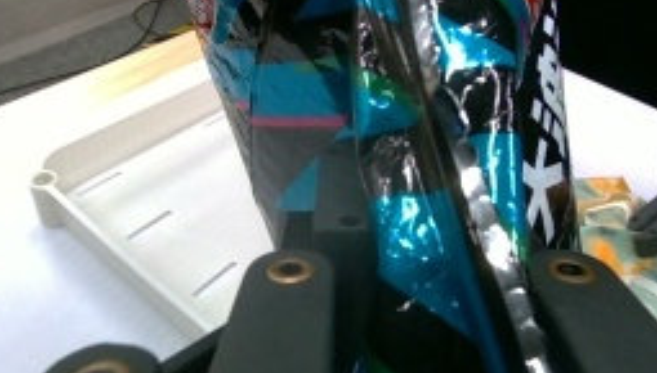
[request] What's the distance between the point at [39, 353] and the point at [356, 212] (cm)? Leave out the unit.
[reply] 29.3
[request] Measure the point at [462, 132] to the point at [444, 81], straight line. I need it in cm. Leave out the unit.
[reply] 0.8
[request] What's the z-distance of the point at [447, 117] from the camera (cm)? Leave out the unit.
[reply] 7.8
